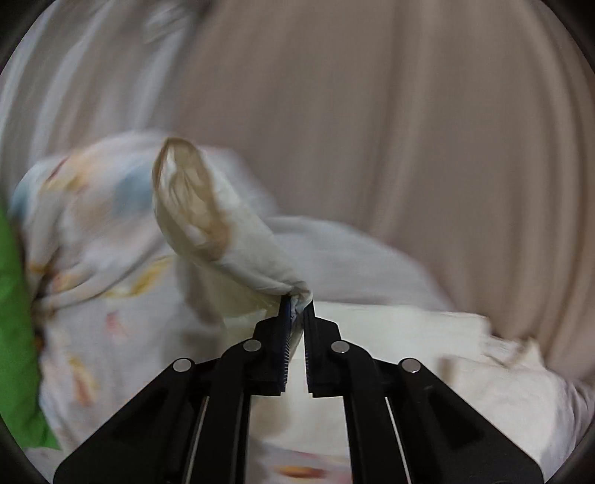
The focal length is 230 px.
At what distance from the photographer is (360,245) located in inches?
12.99

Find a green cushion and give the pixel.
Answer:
(15, 335)

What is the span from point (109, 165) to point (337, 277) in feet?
1.040

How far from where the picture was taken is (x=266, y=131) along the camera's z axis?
1.099 ft

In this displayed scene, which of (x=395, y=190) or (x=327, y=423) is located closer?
(x=327, y=423)

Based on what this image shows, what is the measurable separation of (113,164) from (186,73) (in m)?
0.203

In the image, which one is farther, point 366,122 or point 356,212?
point 356,212

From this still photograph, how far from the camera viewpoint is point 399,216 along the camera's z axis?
0.322 m

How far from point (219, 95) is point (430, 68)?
1.083 feet

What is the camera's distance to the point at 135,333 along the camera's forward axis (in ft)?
0.620

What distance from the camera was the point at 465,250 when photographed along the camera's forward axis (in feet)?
0.939

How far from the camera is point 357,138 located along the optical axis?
288mm

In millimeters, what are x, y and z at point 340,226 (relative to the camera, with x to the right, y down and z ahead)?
(69, -26, 358)

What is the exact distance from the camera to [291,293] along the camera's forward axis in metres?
0.109

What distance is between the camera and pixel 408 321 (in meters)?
0.237

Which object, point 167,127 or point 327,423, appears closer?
point 327,423

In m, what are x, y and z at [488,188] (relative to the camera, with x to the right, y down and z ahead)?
(0.261, -0.073, 0.223)

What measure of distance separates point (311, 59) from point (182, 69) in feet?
0.680
